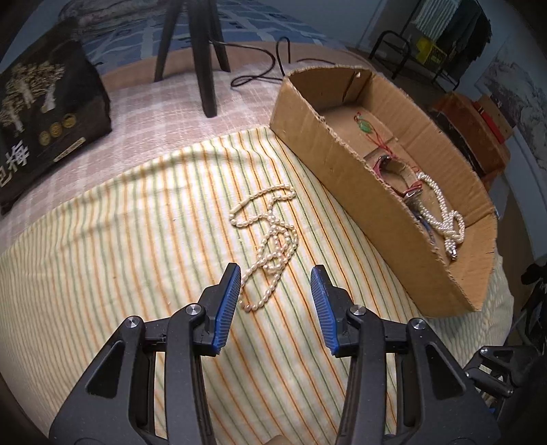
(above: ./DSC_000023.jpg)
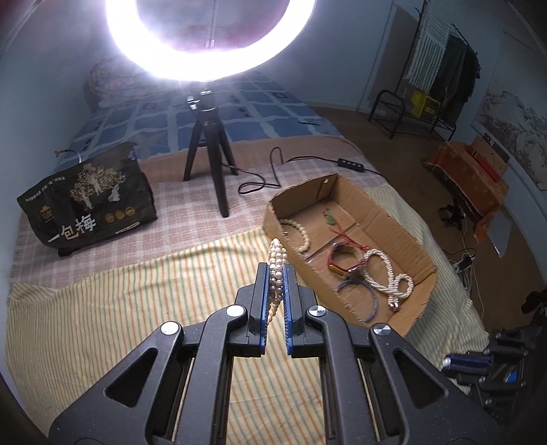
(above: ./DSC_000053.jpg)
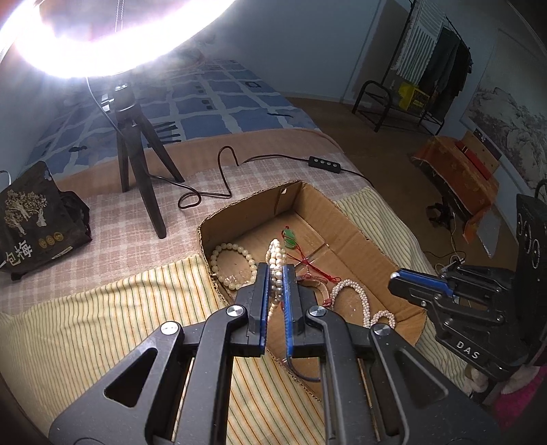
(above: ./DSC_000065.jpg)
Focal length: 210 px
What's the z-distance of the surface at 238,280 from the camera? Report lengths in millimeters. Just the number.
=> 239
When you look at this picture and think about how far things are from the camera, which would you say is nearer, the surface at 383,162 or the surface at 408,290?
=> surface at 408,290
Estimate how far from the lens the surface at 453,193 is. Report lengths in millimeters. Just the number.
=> 1112
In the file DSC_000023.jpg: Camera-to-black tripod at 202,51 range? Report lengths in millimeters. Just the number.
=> 157
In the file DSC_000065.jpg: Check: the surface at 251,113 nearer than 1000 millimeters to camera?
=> Yes.
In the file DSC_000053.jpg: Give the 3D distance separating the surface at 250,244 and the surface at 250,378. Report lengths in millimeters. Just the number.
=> 194
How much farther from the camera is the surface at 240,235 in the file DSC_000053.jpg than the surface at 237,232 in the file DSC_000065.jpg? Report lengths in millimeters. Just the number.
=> 52
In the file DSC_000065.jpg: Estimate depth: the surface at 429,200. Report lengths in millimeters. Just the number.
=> 1095
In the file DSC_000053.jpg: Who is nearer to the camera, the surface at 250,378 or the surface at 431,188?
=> surface at 250,378
